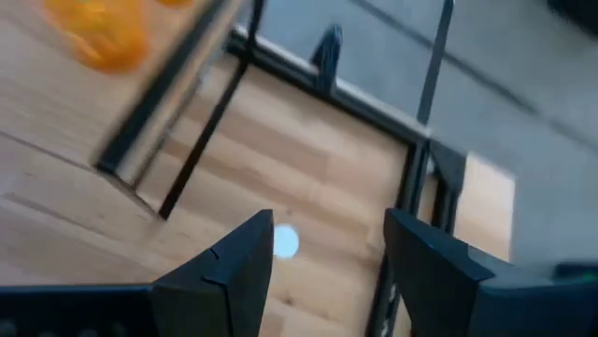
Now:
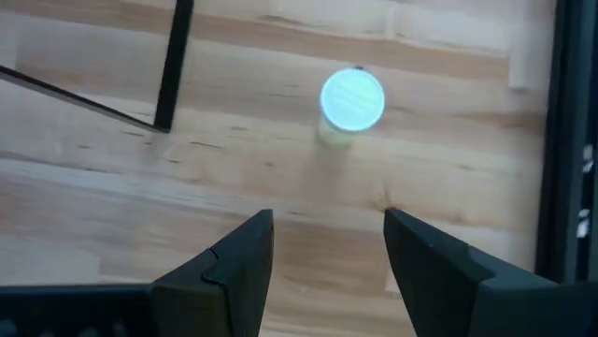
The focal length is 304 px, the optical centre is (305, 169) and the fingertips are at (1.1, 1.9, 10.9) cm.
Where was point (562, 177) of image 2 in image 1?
[381, 301]
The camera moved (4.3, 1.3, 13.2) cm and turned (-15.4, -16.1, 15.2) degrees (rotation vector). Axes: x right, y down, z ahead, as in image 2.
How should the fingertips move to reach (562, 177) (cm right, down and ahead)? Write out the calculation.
Same point in image 1: (381, 301)
Lens distortion: small
With the camera's turn undone = (381, 301) rotated by (15.4, 16.1, -15.2) degrees = (496, 186)
Parallax in x = 496 - 562 = -66 px
Pixels from centre = 496 - 305 = 191 px
Depth = (focal length × move right - pixels from centre × move ahead) / parallax = (304 × 4.3 - 191 × 13.2) / (-66) = (1307.2 - 2521.2) / (-66) = -1214 / (-66) = 18.4 cm
Right of the camera ≈ 15.8 cm
Down from the camera ≈ 0.5 cm
From the fingertips = (right, down, depth) - fingertips = (15.8, 0.5, 18.4) - (1.1, 1.9, 10.9) = (14.7, -1.4, 7.5) cm
Would the fingertips close on that exact spot? no
